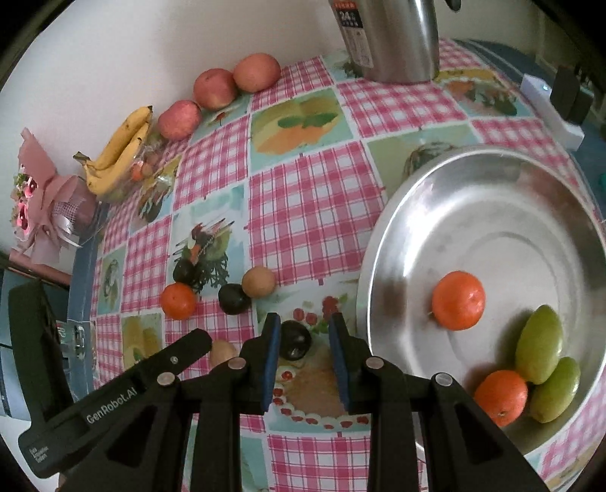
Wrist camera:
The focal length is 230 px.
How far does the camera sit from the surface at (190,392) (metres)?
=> 0.065
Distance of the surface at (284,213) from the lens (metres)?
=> 0.200
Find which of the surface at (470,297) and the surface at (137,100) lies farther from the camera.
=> surface at (137,100)
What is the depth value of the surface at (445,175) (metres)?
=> 0.133
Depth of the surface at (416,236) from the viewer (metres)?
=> 0.148
